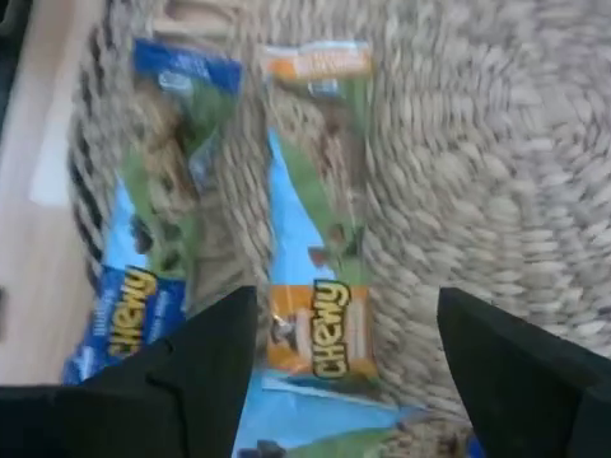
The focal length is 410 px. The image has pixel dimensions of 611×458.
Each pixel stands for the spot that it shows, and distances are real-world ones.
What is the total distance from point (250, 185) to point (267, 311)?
0.161 ft

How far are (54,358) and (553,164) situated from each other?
21.5 centimetres

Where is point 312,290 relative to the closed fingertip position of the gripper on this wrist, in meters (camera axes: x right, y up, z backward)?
(-0.010, -0.002, -0.035)

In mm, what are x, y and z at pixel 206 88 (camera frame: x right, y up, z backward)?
(-36, 52, -154)

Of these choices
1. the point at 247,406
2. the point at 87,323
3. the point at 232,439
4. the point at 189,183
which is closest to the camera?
the point at 232,439

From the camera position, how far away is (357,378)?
0.457ft

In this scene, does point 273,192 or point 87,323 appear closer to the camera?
point 273,192

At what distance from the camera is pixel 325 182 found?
0.484 feet

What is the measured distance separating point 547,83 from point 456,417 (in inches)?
4.82

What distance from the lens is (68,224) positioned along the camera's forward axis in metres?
0.183

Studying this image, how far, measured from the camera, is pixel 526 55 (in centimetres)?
15.3

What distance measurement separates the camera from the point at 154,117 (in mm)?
154

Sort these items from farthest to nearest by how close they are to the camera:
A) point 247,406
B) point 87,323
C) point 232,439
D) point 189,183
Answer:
point 87,323
point 189,183
point 247,406
point 232,439

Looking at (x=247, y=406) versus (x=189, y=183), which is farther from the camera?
(x=189, y=183)

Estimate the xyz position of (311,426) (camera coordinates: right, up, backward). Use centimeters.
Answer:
(0.2, -6.1, -12.7)

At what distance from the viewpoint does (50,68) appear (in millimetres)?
190

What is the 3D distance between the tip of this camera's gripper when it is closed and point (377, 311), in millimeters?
46

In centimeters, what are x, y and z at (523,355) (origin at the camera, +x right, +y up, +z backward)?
(3.8, -2.2, -7.0)

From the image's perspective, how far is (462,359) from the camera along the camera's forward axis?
92 millimetres

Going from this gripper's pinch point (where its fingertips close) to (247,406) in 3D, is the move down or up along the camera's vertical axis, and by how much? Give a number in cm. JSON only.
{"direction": "down", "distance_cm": 3.7}

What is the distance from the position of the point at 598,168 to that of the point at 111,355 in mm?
183

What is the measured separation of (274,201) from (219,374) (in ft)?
0.286

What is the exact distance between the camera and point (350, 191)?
0.145m

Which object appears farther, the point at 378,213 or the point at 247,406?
the point at 378,213

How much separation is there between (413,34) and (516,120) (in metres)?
0.051

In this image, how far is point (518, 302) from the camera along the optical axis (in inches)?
5.70

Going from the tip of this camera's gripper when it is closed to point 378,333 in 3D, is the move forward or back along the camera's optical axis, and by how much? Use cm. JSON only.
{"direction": "forward", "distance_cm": 4.1}
